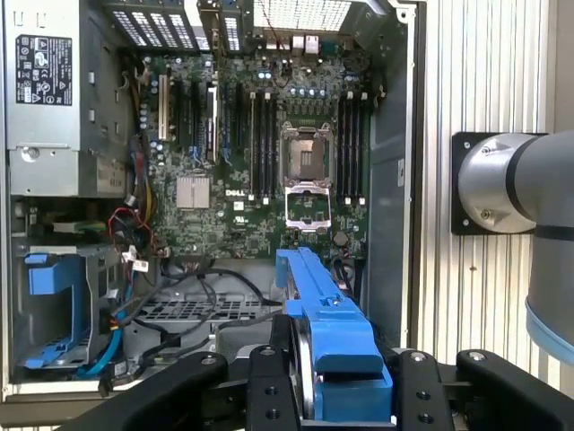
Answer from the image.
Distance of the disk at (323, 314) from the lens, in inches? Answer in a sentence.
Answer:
The camera sees the disk at (323, 314) at a depth of 5.2in.
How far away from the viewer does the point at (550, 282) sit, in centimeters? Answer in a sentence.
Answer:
The estimated depth of the point at (550, 282) from the camera is 40.3cm.
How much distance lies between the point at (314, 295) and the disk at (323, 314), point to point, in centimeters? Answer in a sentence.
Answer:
The straight-line distance between the point at (314, 295) and the disk at (323, 314) is 2.5cm.
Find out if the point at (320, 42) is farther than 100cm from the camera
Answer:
no
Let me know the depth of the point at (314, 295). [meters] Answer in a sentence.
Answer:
Looking through the camera, the point at (314, 295) is about 0.157m away.
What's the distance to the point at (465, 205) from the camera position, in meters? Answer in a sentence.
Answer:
Looking through the camera, the point at (465, 205) is about 0.547m away.
